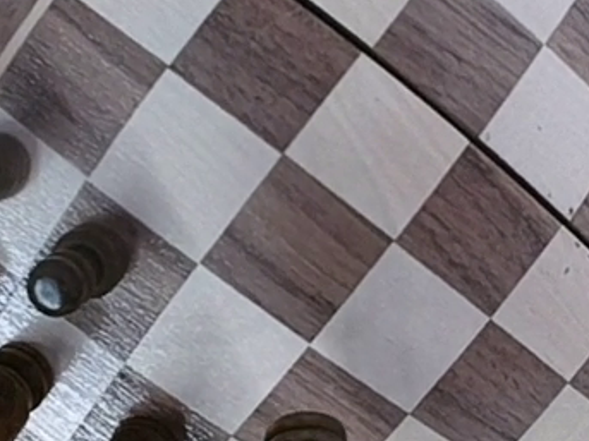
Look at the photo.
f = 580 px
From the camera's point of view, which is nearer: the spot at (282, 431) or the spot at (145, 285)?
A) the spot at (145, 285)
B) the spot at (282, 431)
B

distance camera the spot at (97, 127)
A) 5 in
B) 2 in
A

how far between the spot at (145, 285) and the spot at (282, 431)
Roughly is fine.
2 in

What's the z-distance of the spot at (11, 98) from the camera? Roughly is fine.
5 in

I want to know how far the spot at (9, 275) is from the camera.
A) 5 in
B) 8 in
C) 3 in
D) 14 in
A

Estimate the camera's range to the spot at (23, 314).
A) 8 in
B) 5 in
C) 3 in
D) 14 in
B

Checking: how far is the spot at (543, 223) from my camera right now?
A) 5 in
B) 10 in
A

